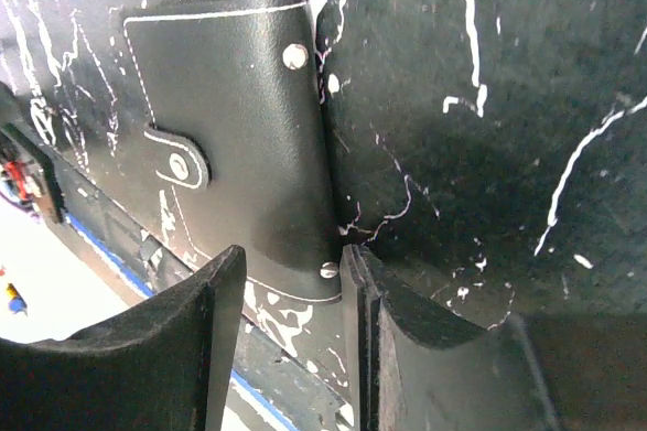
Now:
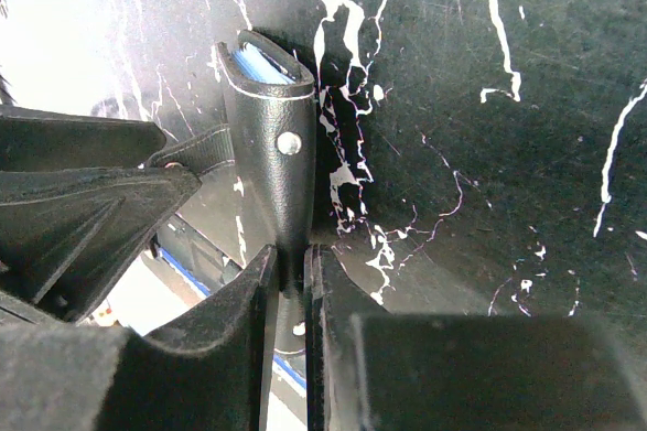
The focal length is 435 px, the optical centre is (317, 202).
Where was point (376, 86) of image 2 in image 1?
[332, 76]
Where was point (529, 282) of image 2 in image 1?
[466, 290]
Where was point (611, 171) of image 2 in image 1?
[561, 197]
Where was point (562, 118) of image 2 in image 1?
[522, 139]
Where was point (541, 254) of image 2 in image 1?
[482, 265]
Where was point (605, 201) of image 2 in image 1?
[551, 224]
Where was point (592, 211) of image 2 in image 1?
[536, 231]
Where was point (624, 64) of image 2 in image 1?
[590, 96]
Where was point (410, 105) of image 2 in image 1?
[367, 102]
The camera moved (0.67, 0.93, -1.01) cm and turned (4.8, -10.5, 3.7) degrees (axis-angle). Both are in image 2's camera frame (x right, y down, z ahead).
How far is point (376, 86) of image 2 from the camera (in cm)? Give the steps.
In image 1: (332, 76)
Lens distortion: small
Without the rotation = (332, 76) rotated by (-4.8, 10.5, -3.7) degrees = (405, 109)
Parallax in x = 405 - 376 = 29 px
Pixels from centre = 405 - 317 = 88 px
Depth = (focal length × move right - pixels from centre × move ahead) / parallax = (435 × 0.67 - 88 × (-1.01)) / 29 = (291.45 - (-88.88)) / 29 = 380.33 / 29 = 13.1 cm
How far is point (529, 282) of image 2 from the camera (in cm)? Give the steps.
In image 1: (466, 290)
Lens distortion: small
Without the rotation = (466, 290) rotated by (-4.8, 10.5, -3.7) degrees = (574, 325)
Parallax in x = 574 - 529 = 45 px
Pixels from centre = 574 - 317 = 257 px
Depth = (focal length × move right - pixels from centre × move ahead) / parallax = (435 × 0.67 - 257 × (-1.01)) / 45 = (291.45 - (-259.57)) / 45 = 551.02 / 45 = 12.2 cm
